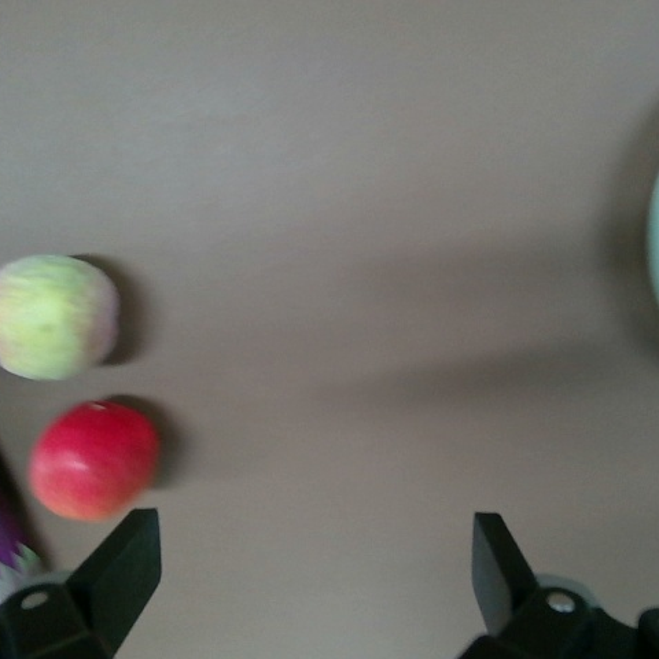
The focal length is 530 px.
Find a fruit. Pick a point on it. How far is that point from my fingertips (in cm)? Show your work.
Where the fingertips would meet: pixel (321, 525), depth ≈ 16.4 cm
Fruit: pixel (48, 308), depth ≈ 30.6 cm
Ahead = object depth - fingertip depth = 30.6 - 16.4 = 14.2 cm
Right of the fingertips ≈ -16.7 cm
Down from the fingertips ≈ -7.3 cm
Distance = √(ahead² + right² + down²) = √(14.2² + (-16.7)² + (-7.3)²) = 23.1 cm
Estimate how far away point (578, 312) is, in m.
0.35
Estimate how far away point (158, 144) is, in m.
0.34
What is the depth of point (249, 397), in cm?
38.0
